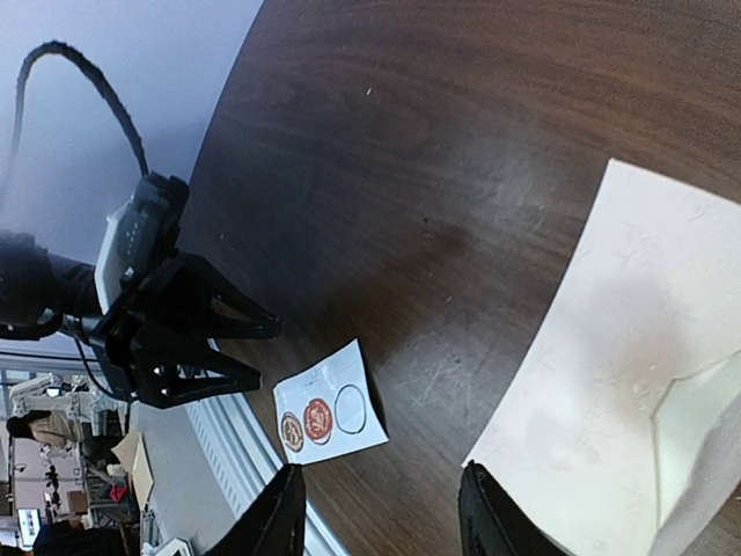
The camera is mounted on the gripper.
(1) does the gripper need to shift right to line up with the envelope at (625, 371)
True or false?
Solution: true
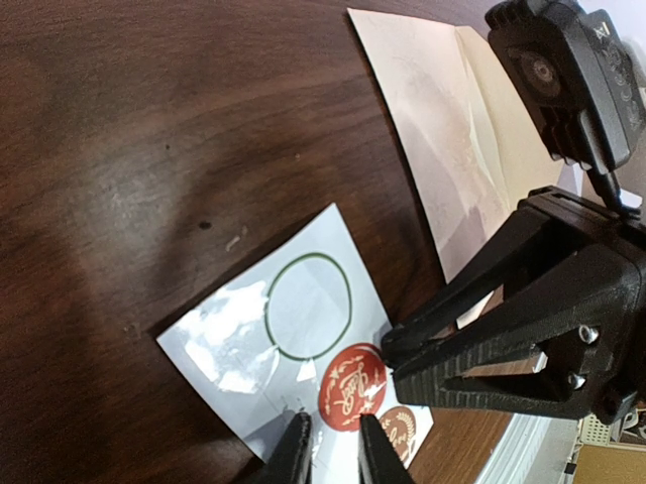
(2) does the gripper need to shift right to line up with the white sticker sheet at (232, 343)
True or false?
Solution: false
